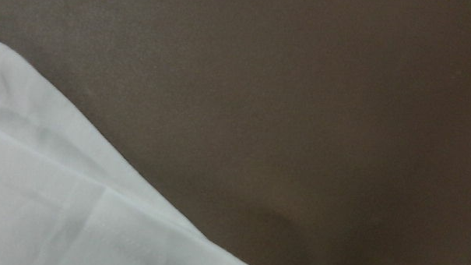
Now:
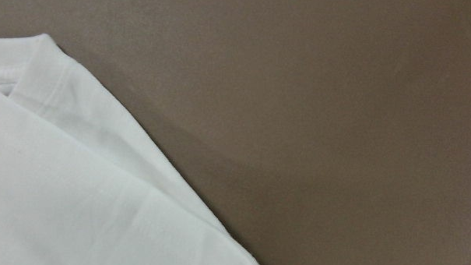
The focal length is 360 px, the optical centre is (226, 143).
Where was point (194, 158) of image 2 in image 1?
[161, 173]
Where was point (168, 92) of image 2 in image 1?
[131, 96]
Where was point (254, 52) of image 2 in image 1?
[231, 50]
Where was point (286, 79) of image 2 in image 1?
[269, 79]
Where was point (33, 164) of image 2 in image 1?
out of view
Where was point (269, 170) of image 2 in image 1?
[251, 186]
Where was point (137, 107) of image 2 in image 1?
[94, 113]
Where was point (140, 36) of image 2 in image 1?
[101, 33]
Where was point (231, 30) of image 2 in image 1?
[205, 26]
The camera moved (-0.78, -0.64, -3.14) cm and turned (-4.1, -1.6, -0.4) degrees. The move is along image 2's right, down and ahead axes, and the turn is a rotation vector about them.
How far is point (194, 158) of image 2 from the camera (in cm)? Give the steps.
Match in image 1: (161, 173)
Lens distortion: small
Without the rotation = (161, 173) rotated by (4.1, 1.6, 0.4) degrees = (171, 147)
Disparity in x = 171 − 194 = -23 px
Pixels from centre = 171 − 226 = -55 px
Depth = (focal length × move right − pixels from centre × move ahead) ÷ disparity = (360 × (-0.78) − (-55) × (-3.14)) ÷ (-23) = (-280.8 − 172.7) ÷ (-23) = -453.5 ÷ (-23) = 19.7 cm
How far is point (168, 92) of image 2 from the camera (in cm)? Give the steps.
Match in image 1: (131, 96)
Lens distortion: small
Without the rotation = (131, 96) rotated by (4.1, 1.6, 0.4) degrees = (141, 69)
Disparity in x = 141 − 168 = -27 px
Pixels from centre = 141 − 226 = -85 px
Depth = (focal length × move right − pixels from centre × move ahead) ÷ disparity = (360 × (-0.78) − (-85) × (-3.14)) ÷ (-27) = (-280.8 − 266.9) ÷ (-27) = -547.7 ÷ (-27) = 20.3 cm
